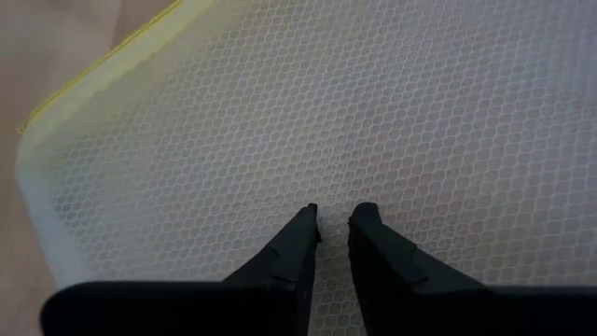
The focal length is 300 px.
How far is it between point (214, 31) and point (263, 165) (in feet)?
0.24

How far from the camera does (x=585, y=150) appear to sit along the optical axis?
9.7 cm

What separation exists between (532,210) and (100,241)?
16.1cm

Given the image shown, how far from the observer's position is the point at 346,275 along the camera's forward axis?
0.340 ft

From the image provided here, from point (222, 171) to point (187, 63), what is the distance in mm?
58

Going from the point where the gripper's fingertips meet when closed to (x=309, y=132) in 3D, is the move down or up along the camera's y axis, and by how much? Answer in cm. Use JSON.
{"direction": "up", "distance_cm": 3.3}

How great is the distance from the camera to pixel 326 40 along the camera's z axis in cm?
12.9

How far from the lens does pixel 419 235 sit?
0.335ft

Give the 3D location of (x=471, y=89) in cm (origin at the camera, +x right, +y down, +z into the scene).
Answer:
(6.3, -2.9, 11.0)

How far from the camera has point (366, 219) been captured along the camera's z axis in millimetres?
94

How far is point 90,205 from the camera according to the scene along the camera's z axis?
0.430 ft

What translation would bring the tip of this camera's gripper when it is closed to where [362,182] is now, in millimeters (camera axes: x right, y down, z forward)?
(13, -14, 1)

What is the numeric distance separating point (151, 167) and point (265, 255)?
0.276ft

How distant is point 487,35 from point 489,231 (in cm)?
7.4

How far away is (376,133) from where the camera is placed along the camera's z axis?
0.11m

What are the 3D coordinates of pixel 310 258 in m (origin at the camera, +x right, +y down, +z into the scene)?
(0.003, 0.023, 0.079)

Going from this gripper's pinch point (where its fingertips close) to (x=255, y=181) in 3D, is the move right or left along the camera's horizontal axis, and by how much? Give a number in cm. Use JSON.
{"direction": "left", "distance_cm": 2.7}

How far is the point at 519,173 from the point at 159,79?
15.1 cm

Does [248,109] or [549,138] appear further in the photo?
[248,109]

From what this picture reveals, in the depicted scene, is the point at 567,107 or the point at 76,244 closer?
the point at 567,107

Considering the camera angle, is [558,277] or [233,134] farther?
[233,134]

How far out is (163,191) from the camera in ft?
0.41

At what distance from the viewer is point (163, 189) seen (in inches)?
4.97

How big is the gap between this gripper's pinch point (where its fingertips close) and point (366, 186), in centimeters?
1.9

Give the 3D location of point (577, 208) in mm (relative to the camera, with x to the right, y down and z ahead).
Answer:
(87, 12, 93)
